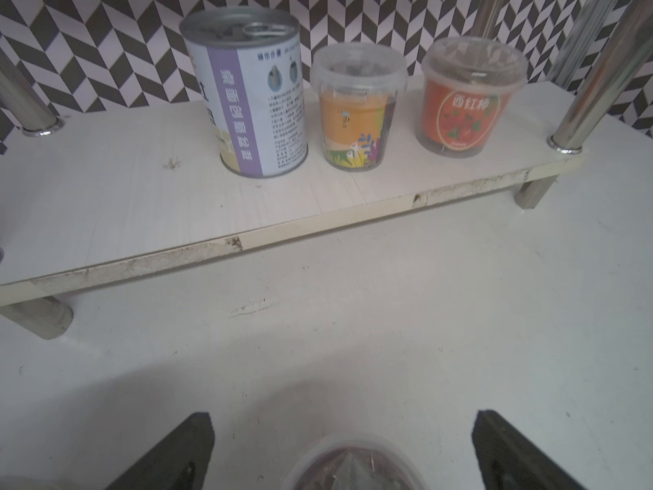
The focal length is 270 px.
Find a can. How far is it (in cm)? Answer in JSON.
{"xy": [242, 41], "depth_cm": 16.0}
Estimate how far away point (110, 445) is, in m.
0.167
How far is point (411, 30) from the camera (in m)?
0.397
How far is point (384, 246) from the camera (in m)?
0.265
